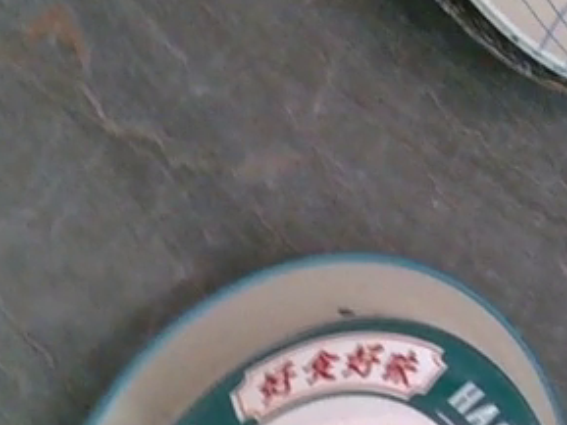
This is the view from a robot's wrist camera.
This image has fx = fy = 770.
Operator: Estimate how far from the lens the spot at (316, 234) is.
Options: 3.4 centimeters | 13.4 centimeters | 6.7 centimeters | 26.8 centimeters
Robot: 26.8 centimeters
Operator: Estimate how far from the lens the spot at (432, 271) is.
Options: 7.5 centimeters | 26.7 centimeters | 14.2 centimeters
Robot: 26.7 centimeters
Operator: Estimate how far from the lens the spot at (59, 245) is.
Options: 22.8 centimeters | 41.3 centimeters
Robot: 22.8 centimeters
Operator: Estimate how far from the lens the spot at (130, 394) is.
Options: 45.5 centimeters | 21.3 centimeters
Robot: 21.3 centimeters
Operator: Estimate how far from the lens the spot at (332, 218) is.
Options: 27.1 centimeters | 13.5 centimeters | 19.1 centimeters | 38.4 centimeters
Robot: 27.1 centimeters
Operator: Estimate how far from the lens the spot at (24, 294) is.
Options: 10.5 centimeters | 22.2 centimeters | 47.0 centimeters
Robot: 22.2 centimeters
